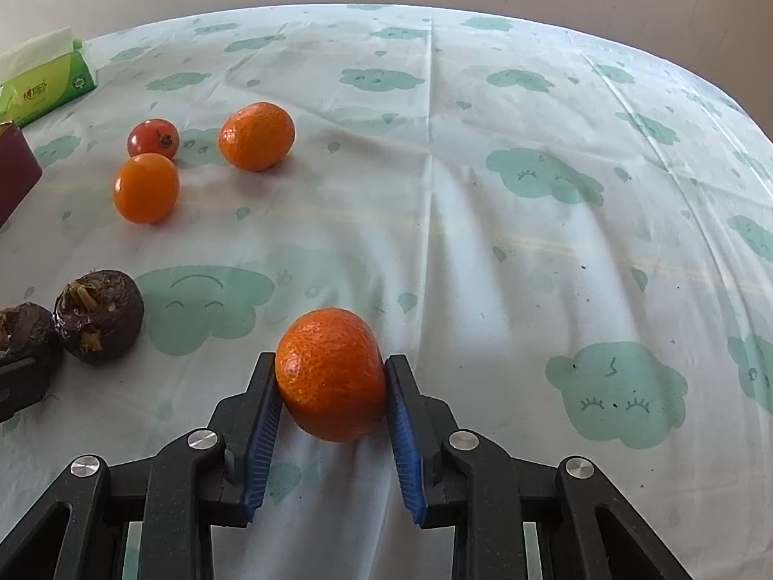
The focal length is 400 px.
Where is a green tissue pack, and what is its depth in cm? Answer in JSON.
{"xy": [45, 72], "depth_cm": 30.8}
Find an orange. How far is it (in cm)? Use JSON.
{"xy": [330, 379], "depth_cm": 9.6}
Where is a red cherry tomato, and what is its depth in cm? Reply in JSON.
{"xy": [152, 136], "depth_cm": 20.8}
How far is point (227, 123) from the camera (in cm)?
19.9
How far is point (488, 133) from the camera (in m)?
0.220
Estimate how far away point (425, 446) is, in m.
0.074
